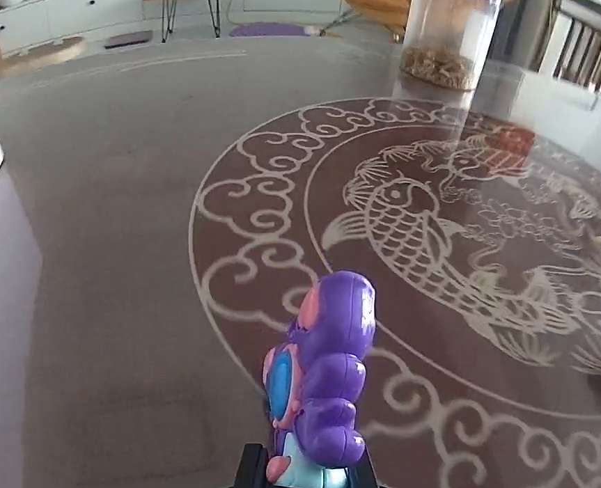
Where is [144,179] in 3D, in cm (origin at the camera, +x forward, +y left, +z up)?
(21.4, 8.1, 3.7)

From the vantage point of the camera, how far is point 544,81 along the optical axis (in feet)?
1.592

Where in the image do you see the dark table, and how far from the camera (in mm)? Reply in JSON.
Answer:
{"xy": [102, 284], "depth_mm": 159}

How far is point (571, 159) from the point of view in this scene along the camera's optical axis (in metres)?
0.302

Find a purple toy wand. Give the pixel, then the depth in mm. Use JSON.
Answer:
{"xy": [322, 381], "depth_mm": 90}

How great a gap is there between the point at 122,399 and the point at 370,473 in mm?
84

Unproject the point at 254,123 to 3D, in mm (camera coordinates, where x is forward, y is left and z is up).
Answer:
(265, 29, 78)

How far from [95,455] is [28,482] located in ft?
0.083

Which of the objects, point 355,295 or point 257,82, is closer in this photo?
point 355,295

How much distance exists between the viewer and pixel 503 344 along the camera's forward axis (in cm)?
15.3

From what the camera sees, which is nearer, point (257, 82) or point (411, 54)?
point (257, 82)

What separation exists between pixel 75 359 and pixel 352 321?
0.333ft

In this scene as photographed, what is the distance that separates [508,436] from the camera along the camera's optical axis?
4.85 inches

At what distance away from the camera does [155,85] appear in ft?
1.031

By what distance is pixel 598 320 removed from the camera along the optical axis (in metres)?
0.170

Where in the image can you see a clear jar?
(450, 33)

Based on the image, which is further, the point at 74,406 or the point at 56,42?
the point at 56,42

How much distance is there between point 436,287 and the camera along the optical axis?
17.1 cm

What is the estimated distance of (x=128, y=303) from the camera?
0.501 feet

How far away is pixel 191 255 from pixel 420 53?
314 mm
